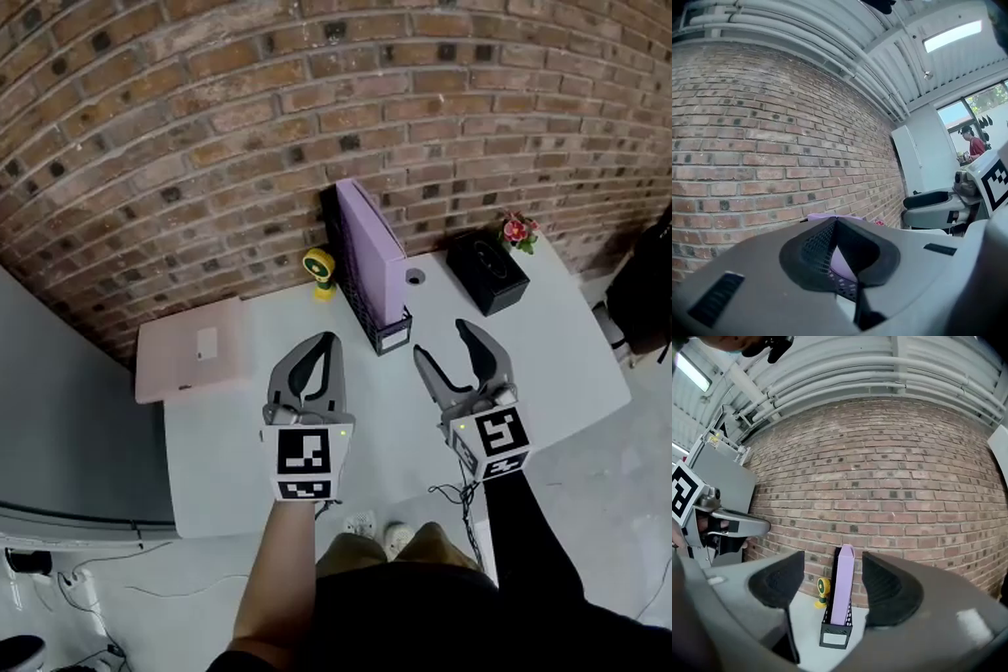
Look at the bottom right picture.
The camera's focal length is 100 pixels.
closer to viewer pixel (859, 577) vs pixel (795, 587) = pixel (795, 587)
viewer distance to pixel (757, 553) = 56 centimeters
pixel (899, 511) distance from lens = 46 centimeters
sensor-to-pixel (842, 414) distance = 75 centimeters
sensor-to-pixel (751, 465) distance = 88 centimeters
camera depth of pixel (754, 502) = 70 centimeters
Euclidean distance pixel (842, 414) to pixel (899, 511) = 97 centimeters
